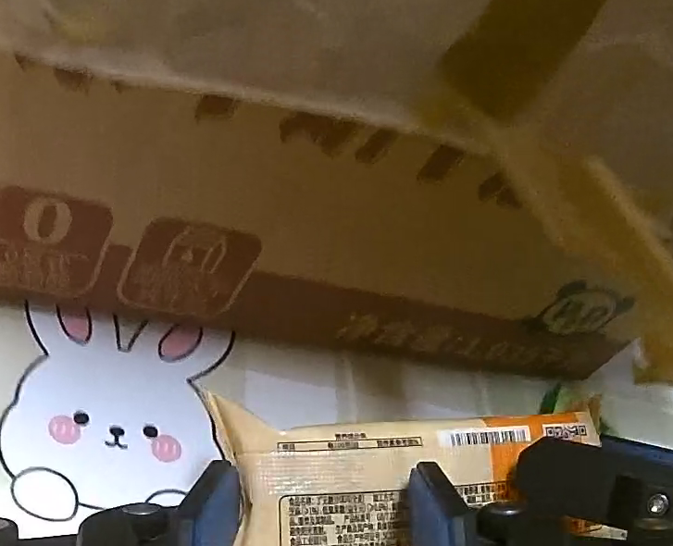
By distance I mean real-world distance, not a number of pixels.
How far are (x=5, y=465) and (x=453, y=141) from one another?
0.149 m

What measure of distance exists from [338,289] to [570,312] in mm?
102

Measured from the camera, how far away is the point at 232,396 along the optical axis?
228mm

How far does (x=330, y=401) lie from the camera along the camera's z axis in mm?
247

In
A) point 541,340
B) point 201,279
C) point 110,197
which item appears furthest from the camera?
point 541,340

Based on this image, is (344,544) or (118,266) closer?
(344,544)

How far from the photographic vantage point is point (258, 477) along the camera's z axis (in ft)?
0.494

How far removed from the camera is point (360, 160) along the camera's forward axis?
0.608ft

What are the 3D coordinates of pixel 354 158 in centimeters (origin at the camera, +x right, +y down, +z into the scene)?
(0.5, -3.0, 18.5)

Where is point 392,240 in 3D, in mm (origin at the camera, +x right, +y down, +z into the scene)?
(17, -10, 216)

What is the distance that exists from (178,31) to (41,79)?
34 mm

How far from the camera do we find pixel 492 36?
0.154 meters

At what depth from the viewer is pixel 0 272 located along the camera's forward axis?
192 mm

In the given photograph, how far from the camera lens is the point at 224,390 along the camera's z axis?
228 millimetres

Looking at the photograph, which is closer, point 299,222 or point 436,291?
point 299,222

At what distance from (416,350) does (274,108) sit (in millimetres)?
135

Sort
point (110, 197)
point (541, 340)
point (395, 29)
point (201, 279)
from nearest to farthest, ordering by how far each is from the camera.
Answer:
point (395, 29)
point (110, 197)
point (201, 279)
point (541, 340)

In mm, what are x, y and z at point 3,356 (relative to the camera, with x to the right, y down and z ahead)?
(-100, 24, 193)

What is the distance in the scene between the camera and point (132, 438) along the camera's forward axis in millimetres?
199

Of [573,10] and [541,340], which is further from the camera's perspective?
[541,340]

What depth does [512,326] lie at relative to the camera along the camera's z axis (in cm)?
27.1

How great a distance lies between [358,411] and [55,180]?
0.136m

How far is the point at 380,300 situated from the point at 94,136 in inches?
4.53
